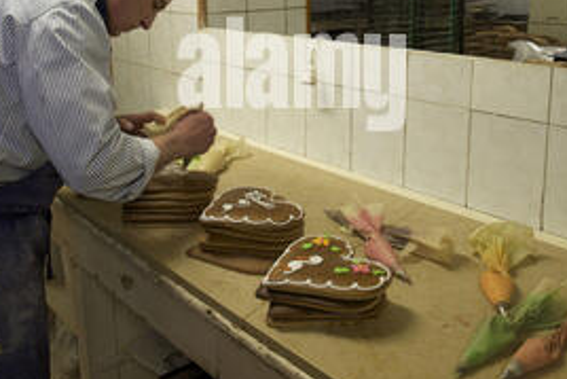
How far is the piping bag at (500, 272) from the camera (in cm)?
135.8
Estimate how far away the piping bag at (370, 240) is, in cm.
152.1
